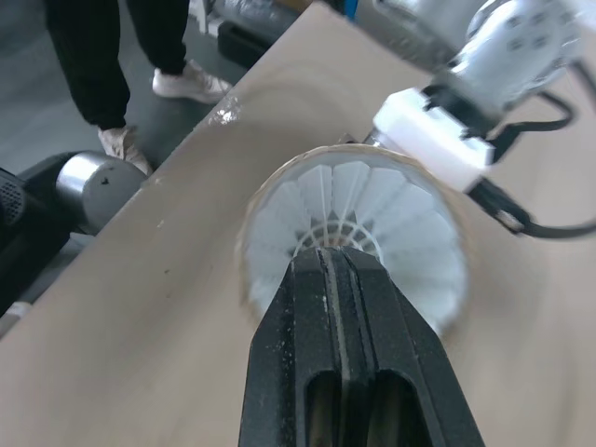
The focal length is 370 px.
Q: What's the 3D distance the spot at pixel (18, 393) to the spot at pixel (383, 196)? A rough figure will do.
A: 0.20 metres.
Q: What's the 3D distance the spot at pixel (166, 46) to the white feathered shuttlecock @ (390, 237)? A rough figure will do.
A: 1.10 metres.
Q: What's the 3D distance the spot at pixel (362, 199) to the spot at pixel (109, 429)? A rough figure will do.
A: 0.17 metres.
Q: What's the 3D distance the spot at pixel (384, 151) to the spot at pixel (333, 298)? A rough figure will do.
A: 0.08 metres.
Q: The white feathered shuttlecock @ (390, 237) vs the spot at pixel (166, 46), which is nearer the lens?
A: The white feathered shuttlecock @ (390, 237).
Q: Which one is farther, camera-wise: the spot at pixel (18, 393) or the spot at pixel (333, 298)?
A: The spot at pixel (18, 393).
